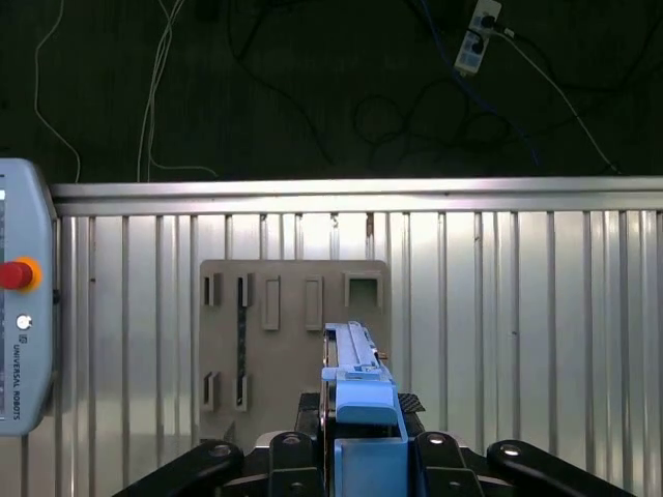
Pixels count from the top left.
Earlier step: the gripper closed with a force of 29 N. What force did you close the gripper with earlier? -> 29 N
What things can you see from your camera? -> A robot control pendant, a grey slotted plate, a blue part by the gripper, cables and a power strip
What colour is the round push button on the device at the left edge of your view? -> Red
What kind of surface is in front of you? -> A ridged, silvery metal table
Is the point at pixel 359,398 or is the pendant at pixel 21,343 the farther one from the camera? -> the pendant
